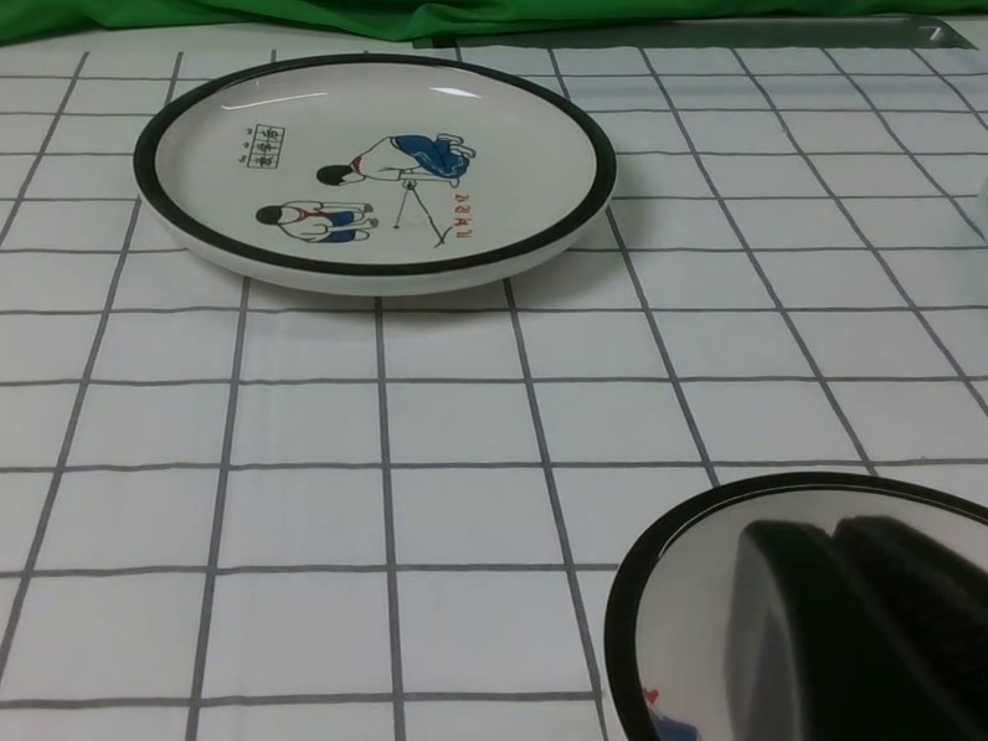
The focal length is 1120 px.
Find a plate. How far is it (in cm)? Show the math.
Position in the image: (364, 173)
Endpoints: (135, 175), (615, 175)
Apparent size = 615 - 135 = 480 px
Actual size ≈ 18.1 cm
Depth = focal length · actual size / apparent size = 1120 · 18.1 / 480 = 42.2 cm
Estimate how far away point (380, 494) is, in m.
0.318
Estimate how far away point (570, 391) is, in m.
0.357
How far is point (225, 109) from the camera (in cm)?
48.9
